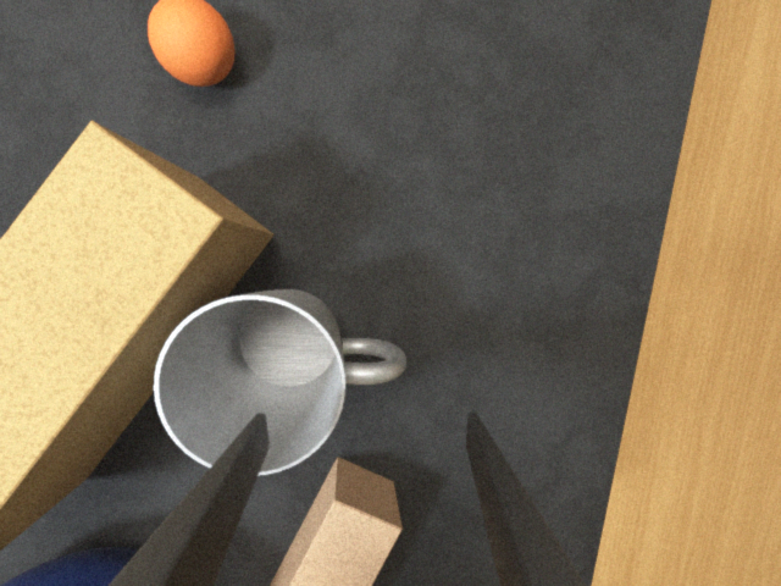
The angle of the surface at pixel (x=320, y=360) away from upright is 90 degrees.
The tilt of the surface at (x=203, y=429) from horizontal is 88 degrees.
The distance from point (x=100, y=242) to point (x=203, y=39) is 125 millimeters.
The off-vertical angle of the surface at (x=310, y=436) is 2 degrees.
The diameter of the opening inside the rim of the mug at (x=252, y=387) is 74 millimeters.
